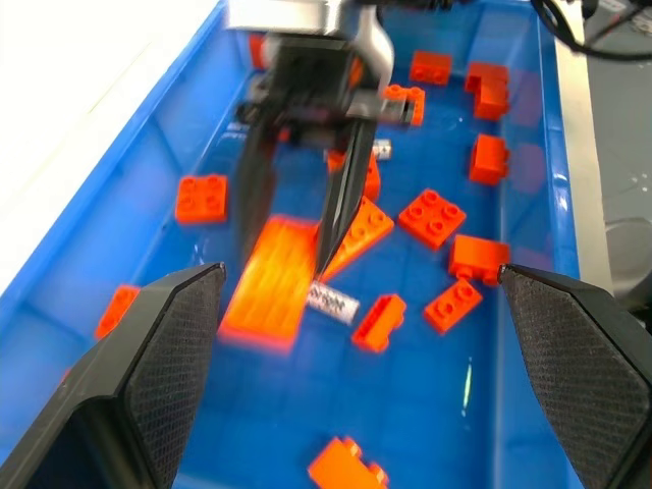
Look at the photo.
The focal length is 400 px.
* **pixel <294, 257> distance from viewpoint:** 18.4 cm
* **camera depth of the battery located at <332, 302>:** 21.0 cm
* **camera-to-pixel <281, 75> distance:** 17.3 cm
* **depth order pixel <74, 316> vs pixel <600, 306> - farther:** Pixel <74, 316>
* **more distant: pixel <115, 234> or pixel <295, 77>:** Pixel <115, 234>
